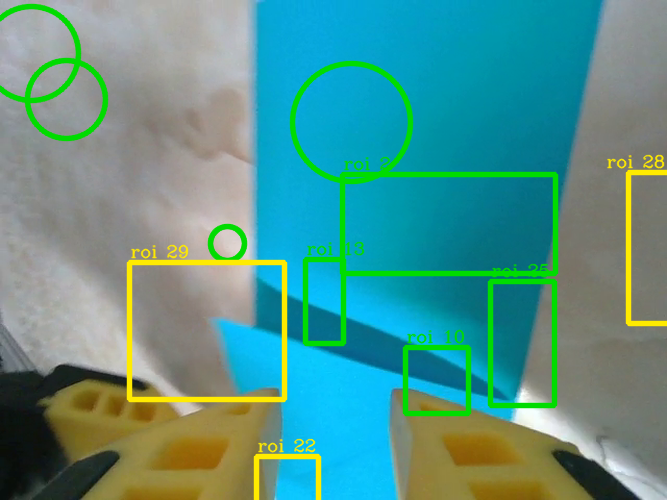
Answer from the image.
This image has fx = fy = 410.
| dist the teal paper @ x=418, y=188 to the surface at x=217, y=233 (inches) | 4 |
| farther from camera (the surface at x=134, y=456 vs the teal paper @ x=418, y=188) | teal paper @ x=418, y=188 |
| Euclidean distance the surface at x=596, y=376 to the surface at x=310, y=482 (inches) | 5 |
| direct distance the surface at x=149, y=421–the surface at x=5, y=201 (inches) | 15 |
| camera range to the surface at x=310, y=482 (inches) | 6 |
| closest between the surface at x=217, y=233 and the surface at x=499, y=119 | surface at x=499, y=119 |
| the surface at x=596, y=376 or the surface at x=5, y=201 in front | surface at x=596, y=376 |
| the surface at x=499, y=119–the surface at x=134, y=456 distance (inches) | 4 |
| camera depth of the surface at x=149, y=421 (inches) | 7 |
